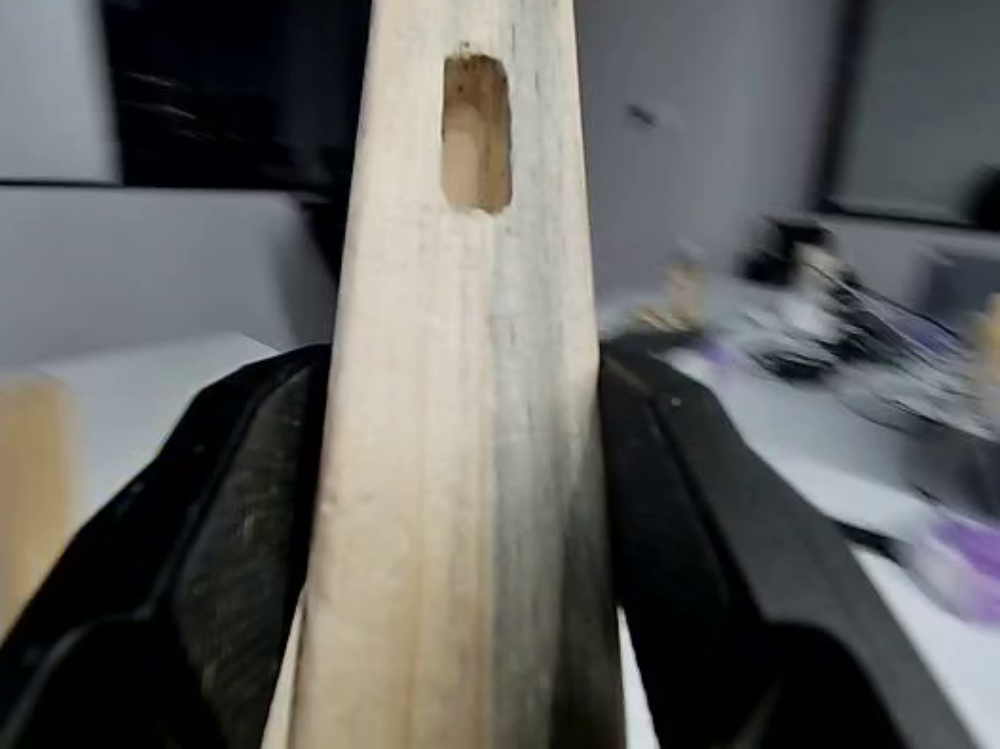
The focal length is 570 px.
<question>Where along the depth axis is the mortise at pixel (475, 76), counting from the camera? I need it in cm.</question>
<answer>In camera coordinates, the mortise at pixel (475, 76) has a depth of 9.7 cm.</answer>
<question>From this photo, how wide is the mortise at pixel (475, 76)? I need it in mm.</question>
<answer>In reality, the mortise at pixel (475, 76) is 11 mm wide.</answer>
